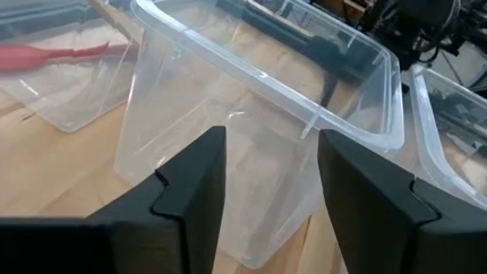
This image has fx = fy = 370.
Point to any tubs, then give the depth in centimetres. [261, 28], 45.1 cm
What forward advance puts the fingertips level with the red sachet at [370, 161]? No red sachet in view.
